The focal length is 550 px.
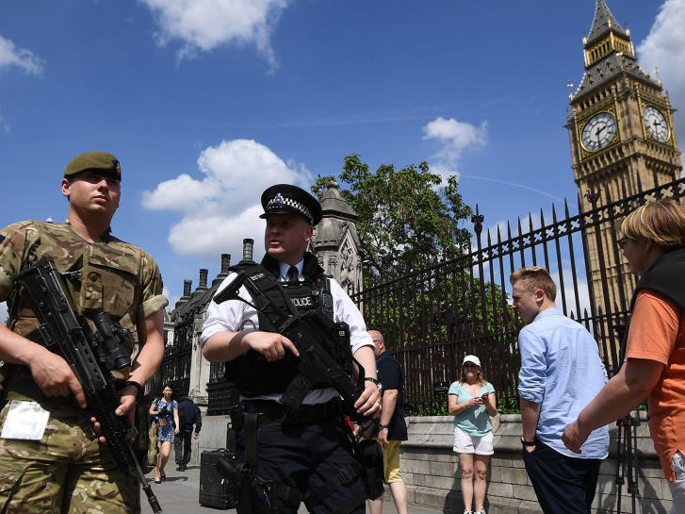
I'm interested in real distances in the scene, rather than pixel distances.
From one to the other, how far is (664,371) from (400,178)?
80.0ft

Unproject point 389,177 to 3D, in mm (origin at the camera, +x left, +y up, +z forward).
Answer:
(-2239, 3793, 26571)

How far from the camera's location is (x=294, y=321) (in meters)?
2.40

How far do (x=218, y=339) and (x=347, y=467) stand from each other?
807 millimetres

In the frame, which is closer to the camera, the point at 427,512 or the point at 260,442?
the point at 260,442

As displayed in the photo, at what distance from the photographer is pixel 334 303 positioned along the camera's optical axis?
282 cm

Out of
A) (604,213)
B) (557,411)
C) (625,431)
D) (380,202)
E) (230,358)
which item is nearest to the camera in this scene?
(230,358)

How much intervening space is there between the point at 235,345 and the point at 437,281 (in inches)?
242

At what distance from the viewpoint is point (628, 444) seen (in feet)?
16.3

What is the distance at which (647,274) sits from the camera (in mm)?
2184

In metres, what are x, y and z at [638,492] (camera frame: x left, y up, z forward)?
(-2.74, -2.19, 5.16)

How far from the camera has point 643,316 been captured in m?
2.11

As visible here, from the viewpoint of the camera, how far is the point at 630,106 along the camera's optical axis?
200ft

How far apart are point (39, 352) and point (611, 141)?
68372 mm

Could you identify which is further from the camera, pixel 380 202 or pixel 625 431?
pixel 380 202

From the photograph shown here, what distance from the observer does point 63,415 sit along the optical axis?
6.90ft

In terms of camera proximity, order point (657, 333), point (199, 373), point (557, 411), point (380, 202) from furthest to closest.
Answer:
point (380, 202), point (199, 373), point (557, 411), point (657, 333)

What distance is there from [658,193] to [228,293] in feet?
16.5

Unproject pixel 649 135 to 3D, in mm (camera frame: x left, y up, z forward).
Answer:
(-32923, 13015, 60442)

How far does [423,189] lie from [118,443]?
24750 mm

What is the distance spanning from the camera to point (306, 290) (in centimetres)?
267

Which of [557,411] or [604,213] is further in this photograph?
[604,213]

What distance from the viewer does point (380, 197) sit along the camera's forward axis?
26096 mm
